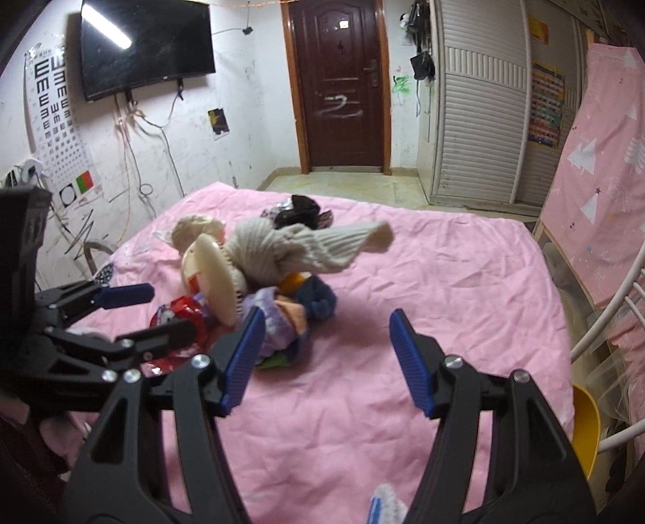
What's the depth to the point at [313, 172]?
approx. 97.1 inches
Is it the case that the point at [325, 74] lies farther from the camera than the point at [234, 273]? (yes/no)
yes
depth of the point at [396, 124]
approx. 78.8 inches
